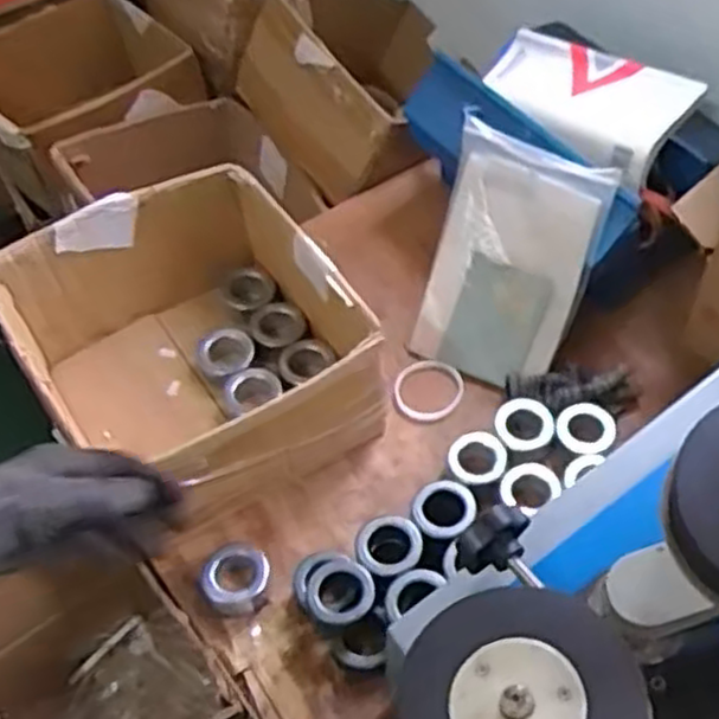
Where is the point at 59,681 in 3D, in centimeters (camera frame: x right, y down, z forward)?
(-39.8, 43.0, 114.0)

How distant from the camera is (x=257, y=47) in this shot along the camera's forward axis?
1361 mm

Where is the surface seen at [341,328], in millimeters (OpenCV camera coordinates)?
(-20, -35, 1075)

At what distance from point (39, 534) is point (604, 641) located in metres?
0.323

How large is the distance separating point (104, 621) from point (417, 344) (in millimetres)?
559

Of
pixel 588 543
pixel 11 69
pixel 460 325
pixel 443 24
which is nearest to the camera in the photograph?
pixel 588 543

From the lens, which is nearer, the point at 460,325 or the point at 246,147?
the point at 460,325

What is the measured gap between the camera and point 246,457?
0.876 metres

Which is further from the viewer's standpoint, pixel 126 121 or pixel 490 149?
pixel 126 121

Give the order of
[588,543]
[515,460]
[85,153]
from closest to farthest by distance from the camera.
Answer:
[588,543] → [515,460] → [85,153]

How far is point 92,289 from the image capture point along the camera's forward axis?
41.42 inches

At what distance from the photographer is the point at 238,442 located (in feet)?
2.776

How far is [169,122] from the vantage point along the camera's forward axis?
54.21 inches

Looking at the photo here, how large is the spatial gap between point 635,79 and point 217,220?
52.0cm

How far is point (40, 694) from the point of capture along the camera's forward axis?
1132 millimetres

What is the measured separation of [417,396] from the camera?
105.5cm

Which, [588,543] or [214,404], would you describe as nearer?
[588,543]

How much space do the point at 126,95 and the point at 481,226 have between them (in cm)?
63.6

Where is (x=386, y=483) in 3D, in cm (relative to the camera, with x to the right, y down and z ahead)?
(3.2, 14.4, 97.9)

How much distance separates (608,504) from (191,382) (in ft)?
1.785

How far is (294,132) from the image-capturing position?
131.1 centimetres

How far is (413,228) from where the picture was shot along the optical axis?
125.3 centimetres

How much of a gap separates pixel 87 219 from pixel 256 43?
50.3 centimetres
